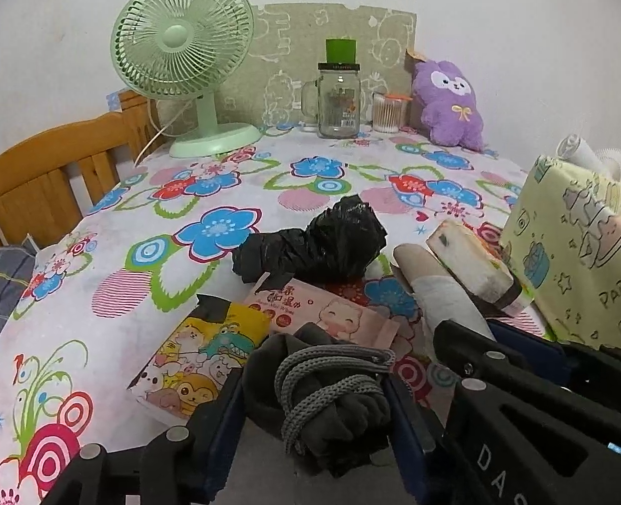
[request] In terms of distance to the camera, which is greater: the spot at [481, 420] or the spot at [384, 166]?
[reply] the spot at [384, 166]
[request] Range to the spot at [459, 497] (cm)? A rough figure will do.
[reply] 4 cm
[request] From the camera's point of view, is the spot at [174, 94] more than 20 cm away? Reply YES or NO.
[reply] YES
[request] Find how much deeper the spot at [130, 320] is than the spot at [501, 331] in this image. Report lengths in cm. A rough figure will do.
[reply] 7 cm
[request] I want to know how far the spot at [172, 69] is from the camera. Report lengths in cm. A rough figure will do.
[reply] 36 cm
